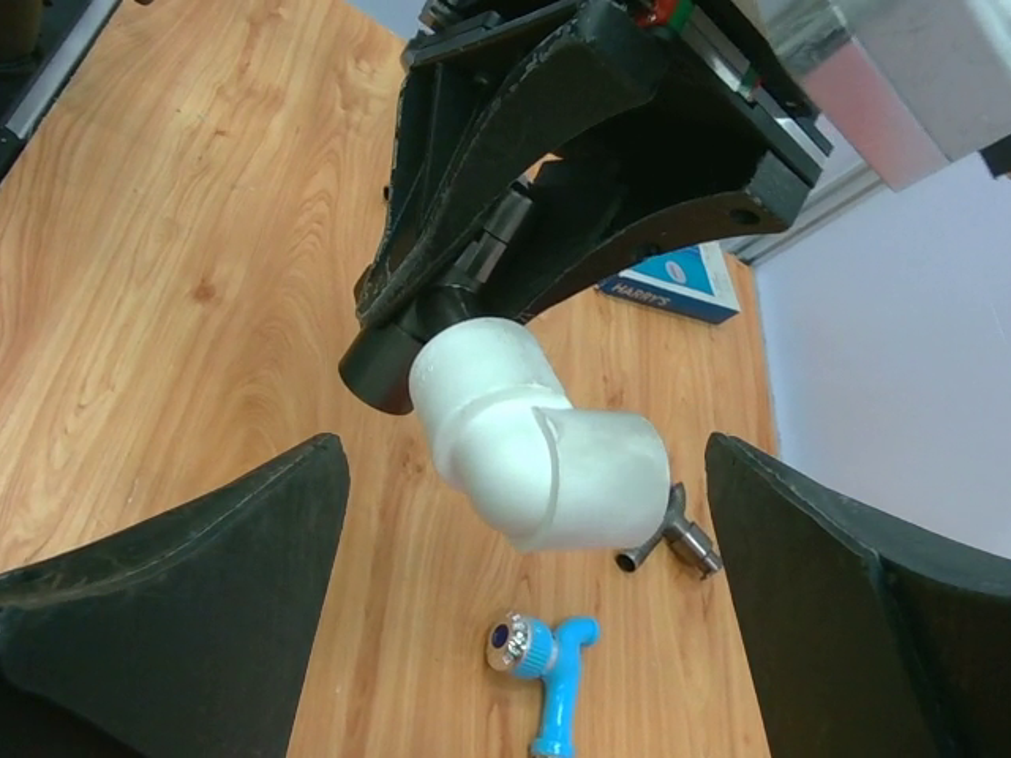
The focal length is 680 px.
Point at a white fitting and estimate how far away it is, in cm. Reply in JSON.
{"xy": [556, 466], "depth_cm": 14.5}
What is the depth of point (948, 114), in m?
0.099
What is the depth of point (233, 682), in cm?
9.5
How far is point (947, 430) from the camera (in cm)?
63.9
